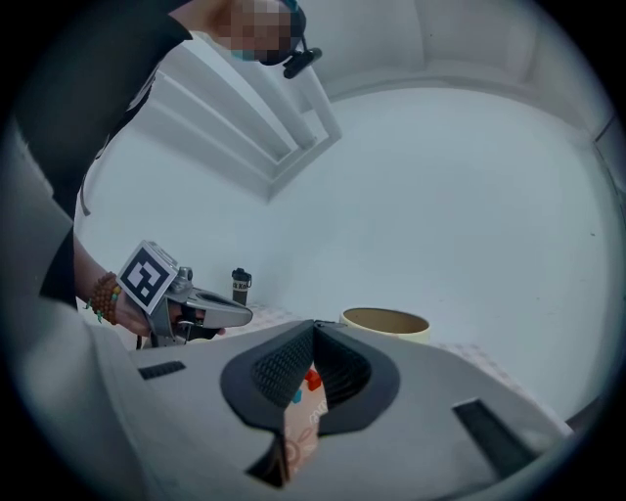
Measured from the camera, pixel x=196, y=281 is 61.5 cm away.
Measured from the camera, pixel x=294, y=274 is 79.5 cm away.
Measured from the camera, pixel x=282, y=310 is 77.0 cm away.
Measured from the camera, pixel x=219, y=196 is 72.6 cm away.
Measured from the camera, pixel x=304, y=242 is 80.8 cm away.
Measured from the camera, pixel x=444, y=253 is 48.5 cm away.
